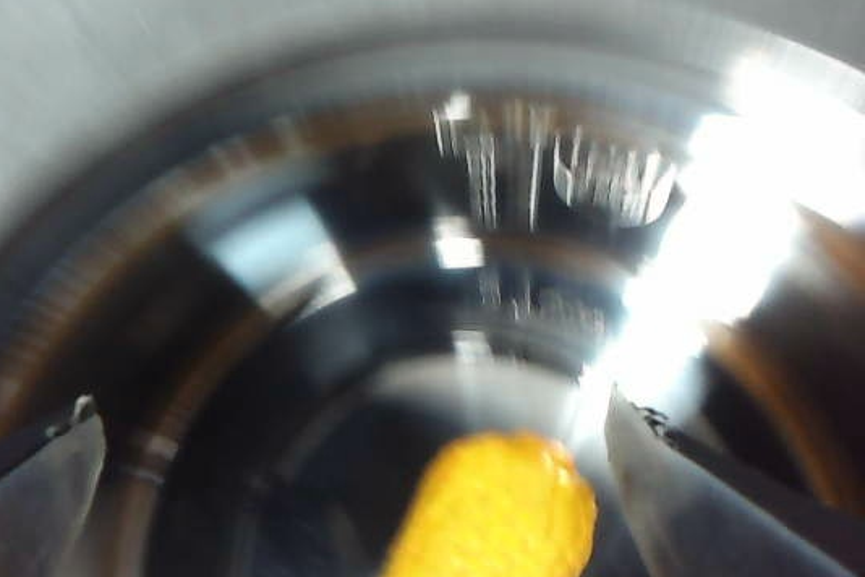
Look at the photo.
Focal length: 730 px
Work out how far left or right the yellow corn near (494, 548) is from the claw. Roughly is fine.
right by 3 cm
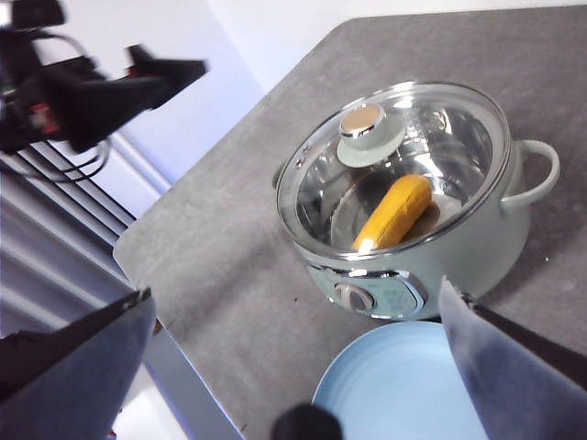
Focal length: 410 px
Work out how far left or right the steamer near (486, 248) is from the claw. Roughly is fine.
right by 17 cm
